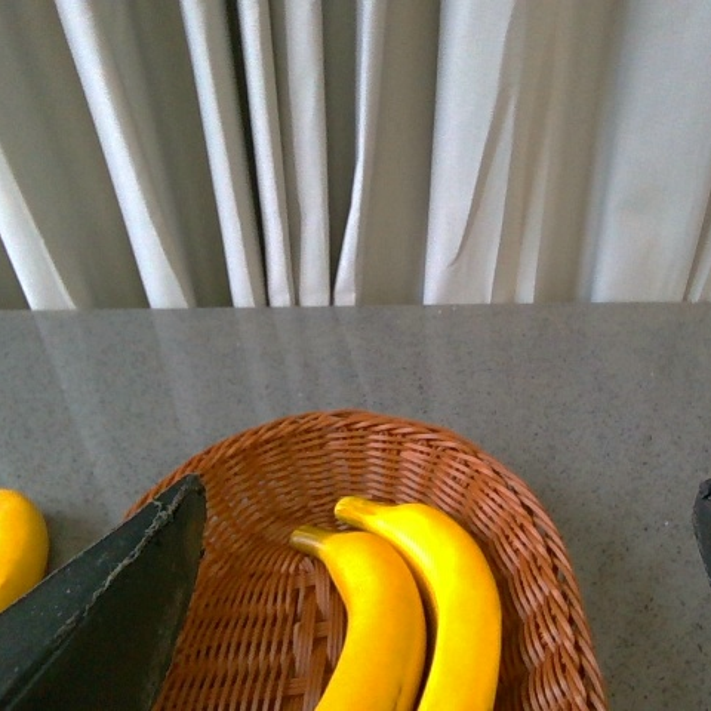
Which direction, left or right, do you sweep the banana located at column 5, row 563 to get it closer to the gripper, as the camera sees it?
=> right
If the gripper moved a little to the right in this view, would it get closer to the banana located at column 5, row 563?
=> no
